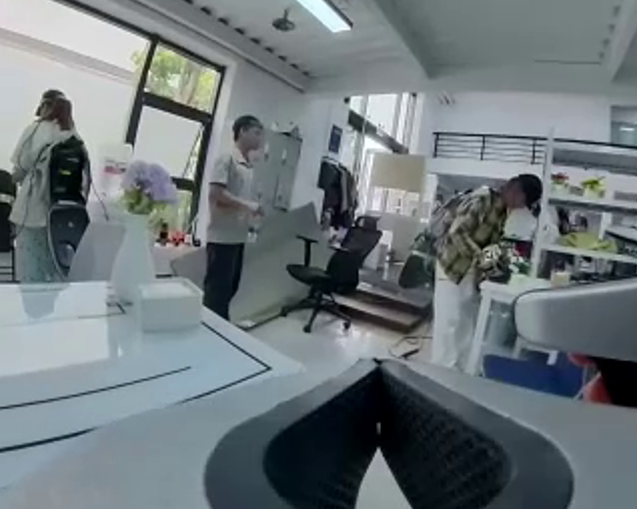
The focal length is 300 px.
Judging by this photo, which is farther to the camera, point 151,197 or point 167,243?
point 167,243

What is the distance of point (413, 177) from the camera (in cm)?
477.3

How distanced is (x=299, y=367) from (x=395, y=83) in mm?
3613

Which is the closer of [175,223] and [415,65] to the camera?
[415,65]

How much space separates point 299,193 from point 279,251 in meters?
0.97

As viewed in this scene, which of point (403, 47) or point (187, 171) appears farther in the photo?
point (187, 171)

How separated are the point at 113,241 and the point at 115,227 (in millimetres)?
63

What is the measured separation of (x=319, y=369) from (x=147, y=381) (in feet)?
5.58

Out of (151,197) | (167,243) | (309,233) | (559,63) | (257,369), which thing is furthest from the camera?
(309,233)

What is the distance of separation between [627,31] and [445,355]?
276.7 centimetres

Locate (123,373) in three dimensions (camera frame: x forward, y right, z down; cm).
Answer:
(42.9, -29.7, 18.4)

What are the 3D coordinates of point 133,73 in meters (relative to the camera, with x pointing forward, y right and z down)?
(2.635, -1.981, -1.769)

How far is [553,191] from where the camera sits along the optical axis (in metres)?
1.95

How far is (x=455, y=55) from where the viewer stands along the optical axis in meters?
2.56

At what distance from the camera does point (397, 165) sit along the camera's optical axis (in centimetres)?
489.7

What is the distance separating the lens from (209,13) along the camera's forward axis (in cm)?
261.3

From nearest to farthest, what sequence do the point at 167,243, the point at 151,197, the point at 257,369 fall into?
the point at 257,369, the point at 151,197, the point at 167,243

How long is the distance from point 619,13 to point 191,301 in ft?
10.08

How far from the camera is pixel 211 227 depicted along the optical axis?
2.01 meters

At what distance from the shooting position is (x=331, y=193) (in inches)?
176.15

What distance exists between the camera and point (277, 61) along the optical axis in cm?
348.5

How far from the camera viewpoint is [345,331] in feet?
8.79

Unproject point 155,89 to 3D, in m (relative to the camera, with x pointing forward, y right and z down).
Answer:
(2.858, -1.814, -1.694)
